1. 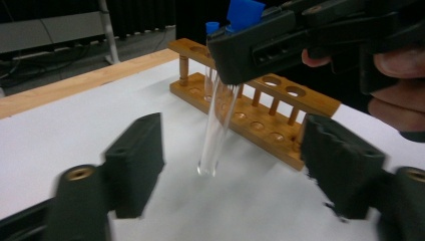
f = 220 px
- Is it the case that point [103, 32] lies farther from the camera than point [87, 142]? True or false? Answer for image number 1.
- true
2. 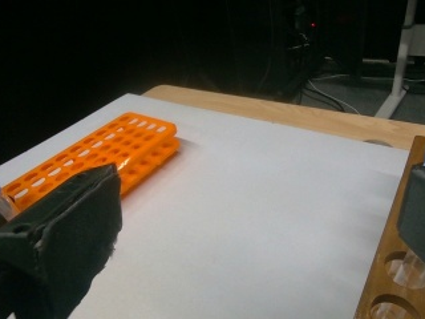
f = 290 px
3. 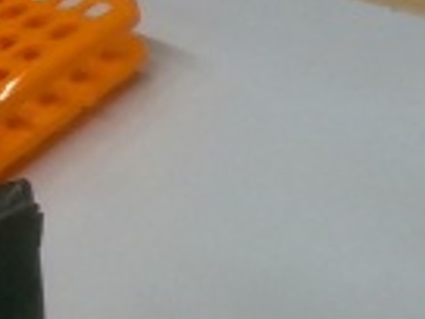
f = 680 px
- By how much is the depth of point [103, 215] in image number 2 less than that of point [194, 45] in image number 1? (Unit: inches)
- 9.4 inches
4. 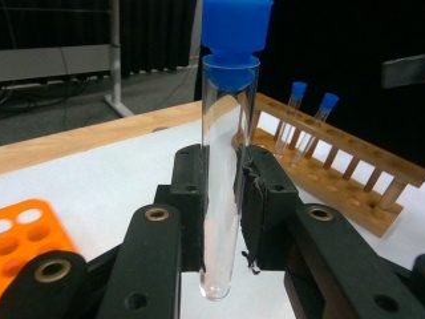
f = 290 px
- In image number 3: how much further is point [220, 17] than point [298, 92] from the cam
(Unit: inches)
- approximately 2.9 inches
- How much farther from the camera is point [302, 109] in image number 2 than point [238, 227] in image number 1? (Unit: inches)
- 12.1 inches
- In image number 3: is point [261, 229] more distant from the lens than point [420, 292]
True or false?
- true
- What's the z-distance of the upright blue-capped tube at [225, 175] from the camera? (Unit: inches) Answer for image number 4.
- approximately 3.1 inches
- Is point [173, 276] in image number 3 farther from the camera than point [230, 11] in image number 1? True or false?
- true
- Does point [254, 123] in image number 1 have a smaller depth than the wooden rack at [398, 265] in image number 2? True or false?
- false
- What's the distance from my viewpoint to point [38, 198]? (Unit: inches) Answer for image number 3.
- approximately 13.6 inches
